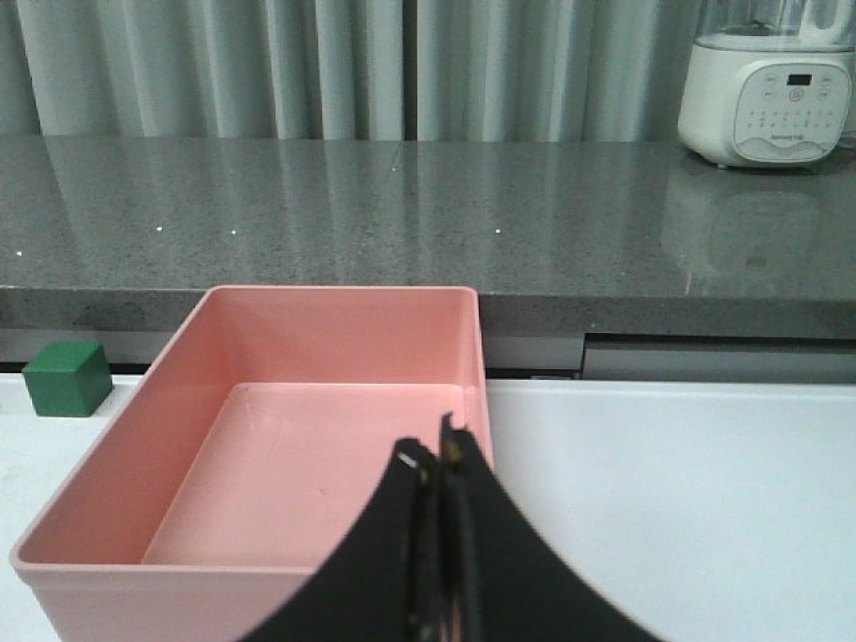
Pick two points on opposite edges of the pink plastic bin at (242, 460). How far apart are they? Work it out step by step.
Actual span ≈ 38.0 cm
Edges: (37, 597), (468, 289)
Span in the image = sqrt((468 - 37)^2 + (597 - 289)^2) = 530 px
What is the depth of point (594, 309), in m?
0.61
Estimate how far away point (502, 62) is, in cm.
110.1
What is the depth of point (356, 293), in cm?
58.6
